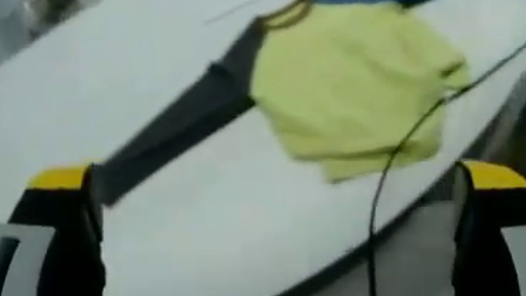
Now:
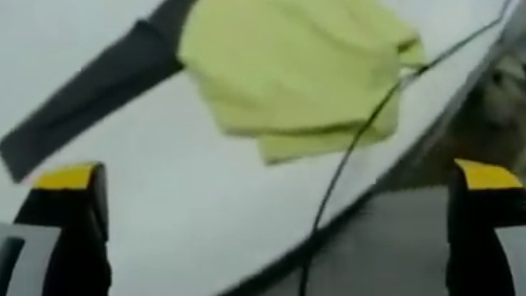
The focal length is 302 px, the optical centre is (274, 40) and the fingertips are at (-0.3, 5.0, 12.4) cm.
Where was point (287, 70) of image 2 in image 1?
[344, 100]
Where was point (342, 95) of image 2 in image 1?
[392, 120]
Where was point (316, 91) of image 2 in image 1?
[371, 118]
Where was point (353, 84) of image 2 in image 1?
[402, 109]
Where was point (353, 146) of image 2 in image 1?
[398, 164]
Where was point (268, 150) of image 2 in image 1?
[330, 172]
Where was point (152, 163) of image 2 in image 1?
[229, 188]
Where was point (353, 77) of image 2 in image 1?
[402, 103]
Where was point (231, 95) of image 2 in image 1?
[298, 126]
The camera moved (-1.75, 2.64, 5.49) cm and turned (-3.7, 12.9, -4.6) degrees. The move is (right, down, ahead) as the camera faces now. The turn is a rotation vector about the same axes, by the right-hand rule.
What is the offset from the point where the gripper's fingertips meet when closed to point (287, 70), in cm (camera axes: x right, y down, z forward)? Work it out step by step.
Same point in image 1: (344, 100)
Lens distortion: too large to triangulate
Depth by eye ≈ 38.1 cm
Right of the camera = (x - centre x) × depth / focal length = (287 - 274) × 38.1 / 302 = 1.6 cm
Down from the camera = (y - centre y) × depth / focal length = (70 - 40) × 38.1 / 302 = 3.8 cm
Offset = (right, down, depth) - fingertips = (1.6, 3.8, 38.1) - (-0.3, 5.0, 12.4) = (1.9, -1.2, 25.7) cm
If I closed now, would that point be between the fingertips? no
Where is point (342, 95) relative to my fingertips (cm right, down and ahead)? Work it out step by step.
Same point in image 1: (392, 120)
Lens distortion: too large to triangulate
Depth by eye ≈ 34.8 cm
Right of the camera ≈ 8.0 cm
Down from the camera ≈ 6.5 cm
Offset = (right, down, depth) - fingertips = (8.0, 6.5, 34.8) - (-0.3, 5.0, 12.4) = (8.3, 1.5, 22.4) cm
If I closed now, would that point be between the fingertips? no
